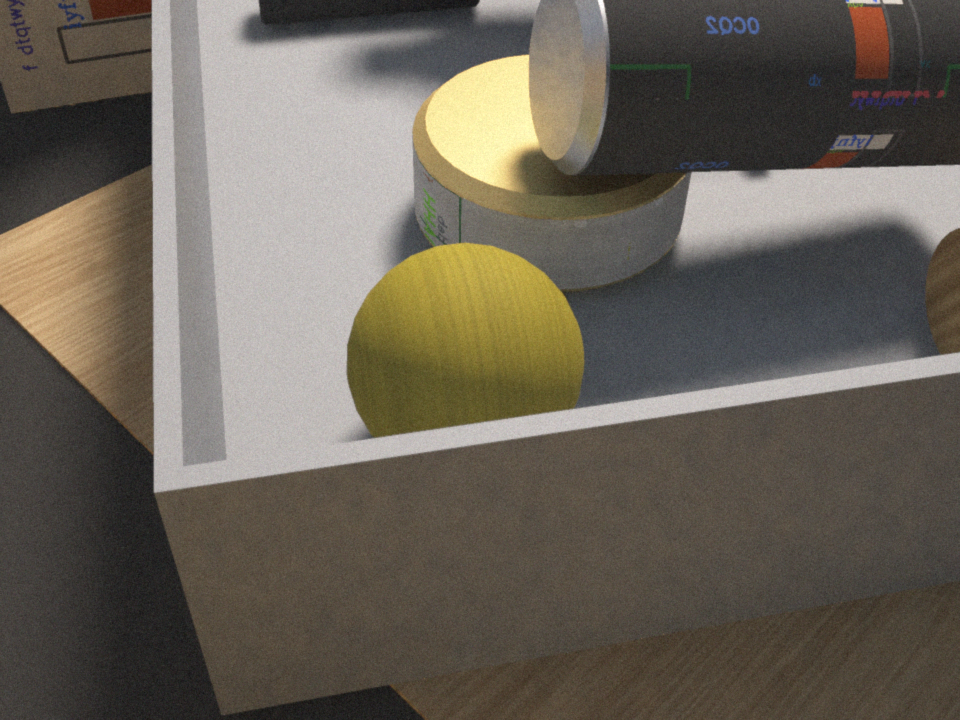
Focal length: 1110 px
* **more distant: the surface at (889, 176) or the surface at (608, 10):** the surface at (889, 176)
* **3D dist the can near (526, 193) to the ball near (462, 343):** 8.0 cm
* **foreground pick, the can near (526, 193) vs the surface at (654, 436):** the surface at (654, 436)
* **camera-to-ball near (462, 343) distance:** 23.9 cm
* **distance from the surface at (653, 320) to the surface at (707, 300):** 1.9 cm
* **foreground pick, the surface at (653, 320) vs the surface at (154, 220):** the surface at (154, 220)
